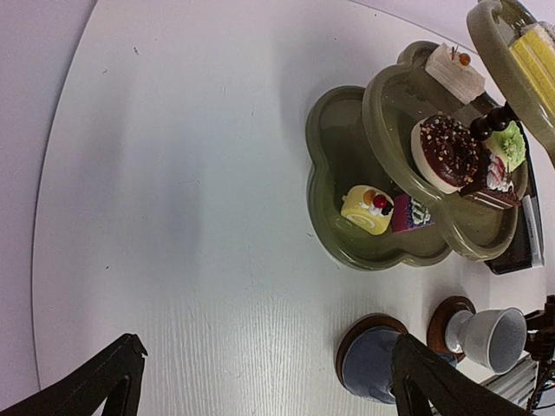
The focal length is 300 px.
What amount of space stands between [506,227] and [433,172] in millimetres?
129

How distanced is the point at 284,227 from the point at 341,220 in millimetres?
70

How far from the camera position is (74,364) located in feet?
0.792

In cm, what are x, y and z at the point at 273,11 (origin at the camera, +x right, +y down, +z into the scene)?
(0.7, -30.1, 39.9)

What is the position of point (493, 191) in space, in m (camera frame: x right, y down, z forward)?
(0.200, -0.011, 0.211)

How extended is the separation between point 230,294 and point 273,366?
0.097m

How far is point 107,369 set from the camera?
69 mm

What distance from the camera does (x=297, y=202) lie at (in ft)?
1.122

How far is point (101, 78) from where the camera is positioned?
0.313m

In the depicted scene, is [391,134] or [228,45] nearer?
[391,134]

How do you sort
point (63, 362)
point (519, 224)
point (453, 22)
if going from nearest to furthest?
point (63, 362) < point (519, 224) < point (453, 22)

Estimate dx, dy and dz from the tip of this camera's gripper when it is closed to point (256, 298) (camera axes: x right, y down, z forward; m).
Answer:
(-0.014, 0.050, 0.215)

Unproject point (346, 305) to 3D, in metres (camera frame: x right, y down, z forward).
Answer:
(0.092, 0.122, 0.331)

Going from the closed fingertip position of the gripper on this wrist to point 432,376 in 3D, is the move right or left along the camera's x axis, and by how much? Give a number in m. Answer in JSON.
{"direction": "right", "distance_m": 0.047}

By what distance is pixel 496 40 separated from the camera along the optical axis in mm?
117

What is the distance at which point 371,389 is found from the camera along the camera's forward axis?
251 mm

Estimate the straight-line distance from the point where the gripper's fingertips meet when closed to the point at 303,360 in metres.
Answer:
0.250

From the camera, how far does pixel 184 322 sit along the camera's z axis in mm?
284

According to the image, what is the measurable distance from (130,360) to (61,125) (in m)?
0.326

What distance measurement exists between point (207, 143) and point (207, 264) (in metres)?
0.136

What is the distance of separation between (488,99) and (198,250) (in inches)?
15.29

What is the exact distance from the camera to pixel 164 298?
11.19 inches

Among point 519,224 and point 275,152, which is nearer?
point 275,152

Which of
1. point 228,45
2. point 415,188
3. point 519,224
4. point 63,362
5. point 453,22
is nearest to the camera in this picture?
point 415,188

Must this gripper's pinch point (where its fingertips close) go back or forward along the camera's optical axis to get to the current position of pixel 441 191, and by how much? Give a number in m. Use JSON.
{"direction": "forward", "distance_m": 0.125}

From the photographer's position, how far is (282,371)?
11.68 inches

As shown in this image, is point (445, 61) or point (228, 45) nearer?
point (445, 61)
